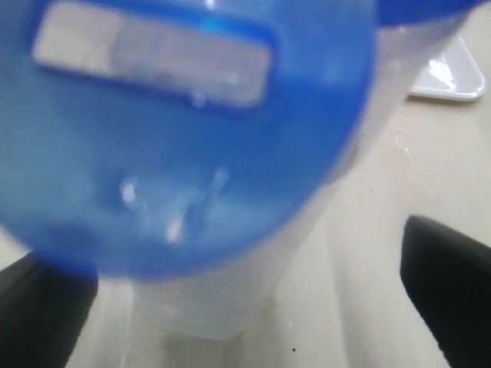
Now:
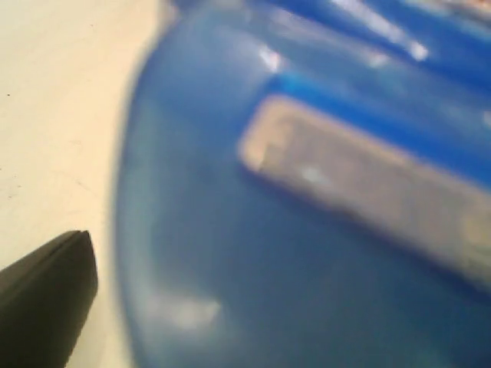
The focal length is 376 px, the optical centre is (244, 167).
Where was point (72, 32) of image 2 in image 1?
out of view
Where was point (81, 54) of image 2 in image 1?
out of view
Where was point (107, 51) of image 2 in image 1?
out of view
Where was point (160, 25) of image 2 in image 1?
out of view
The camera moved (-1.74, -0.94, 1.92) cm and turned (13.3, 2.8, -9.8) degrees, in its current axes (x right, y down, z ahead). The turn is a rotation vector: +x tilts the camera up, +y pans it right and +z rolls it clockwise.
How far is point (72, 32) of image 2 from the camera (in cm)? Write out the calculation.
In image 1: out of view, so can't triangulate
Depth ≈ 35.5 cm
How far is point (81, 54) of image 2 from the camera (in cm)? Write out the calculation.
In image 1: out of view, so can't triangulate
Depth ≈ 33.1 cm
